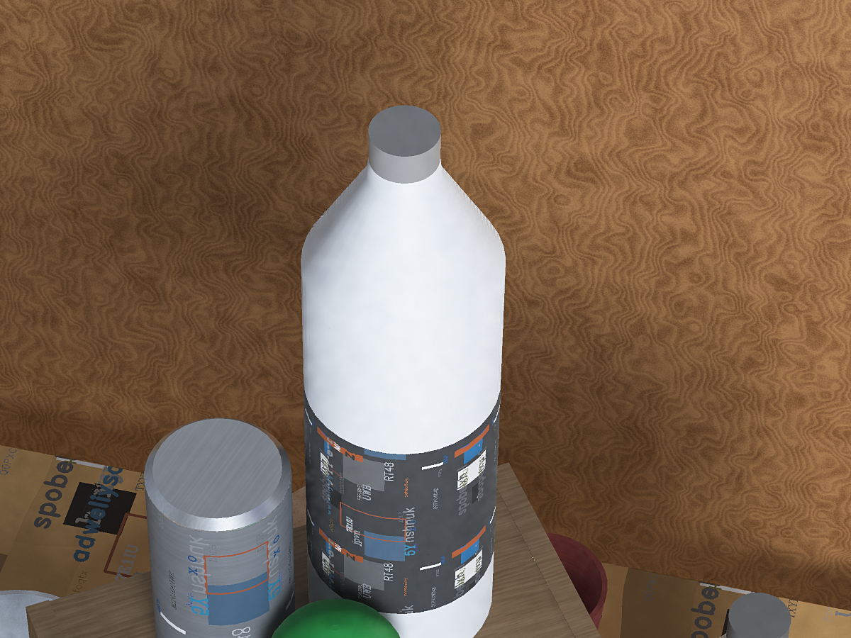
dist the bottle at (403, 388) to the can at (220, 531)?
12 cm
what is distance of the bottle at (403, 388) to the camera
154 cm
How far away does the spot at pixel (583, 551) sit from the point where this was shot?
201 cm
